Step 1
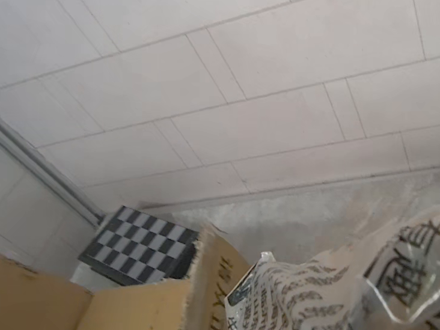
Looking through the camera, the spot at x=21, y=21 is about 0.721 m away.
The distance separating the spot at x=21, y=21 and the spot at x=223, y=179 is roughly 0.410 m.
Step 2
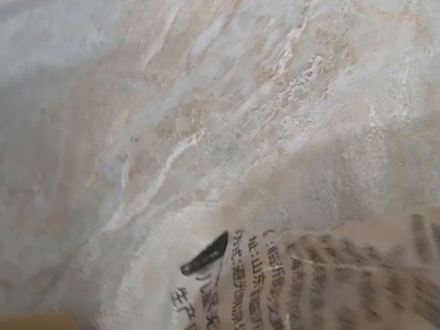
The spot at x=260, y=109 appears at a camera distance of 0.265 m.
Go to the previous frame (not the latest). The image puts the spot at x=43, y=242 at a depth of 0.985 m.
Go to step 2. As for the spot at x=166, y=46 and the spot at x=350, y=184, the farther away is the spot at x=166, y=46.
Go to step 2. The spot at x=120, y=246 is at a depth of 0.298 m.
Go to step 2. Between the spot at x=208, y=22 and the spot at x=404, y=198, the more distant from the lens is the spot at x=208, y=22.
